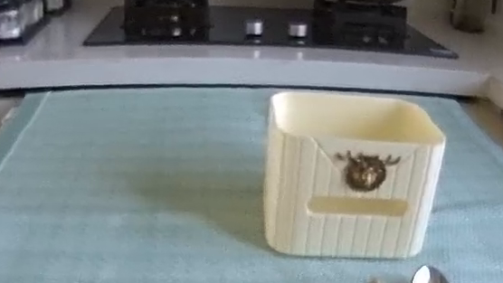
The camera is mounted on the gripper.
[INFO] width across the cream utensil holder seen at column 354, row 168: 160 mm.
[INFO] camera range to the cream utensil holder seen at column 354, row 168: 483 mm.
